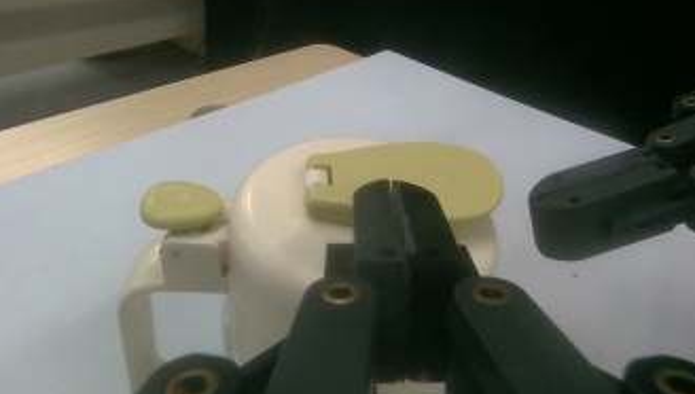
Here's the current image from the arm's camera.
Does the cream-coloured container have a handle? Yes, it does
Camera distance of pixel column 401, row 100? 0.457 m
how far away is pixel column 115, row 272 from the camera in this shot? 0.239 m
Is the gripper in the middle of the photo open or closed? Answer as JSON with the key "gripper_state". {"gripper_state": "closed"}
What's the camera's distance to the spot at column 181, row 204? 0.123 m
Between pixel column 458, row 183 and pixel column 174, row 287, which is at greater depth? pixel column 174, row 287
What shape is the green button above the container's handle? A rounded oval
